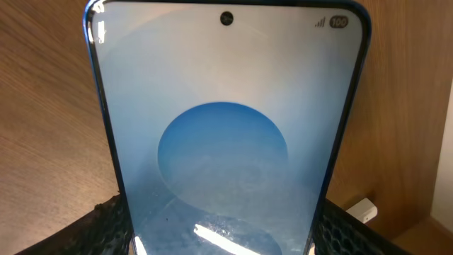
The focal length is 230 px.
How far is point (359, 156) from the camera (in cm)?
40.0
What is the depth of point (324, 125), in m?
0.069
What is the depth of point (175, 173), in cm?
7.8
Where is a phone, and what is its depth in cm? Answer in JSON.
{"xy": [227, 74], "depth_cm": 6.4}
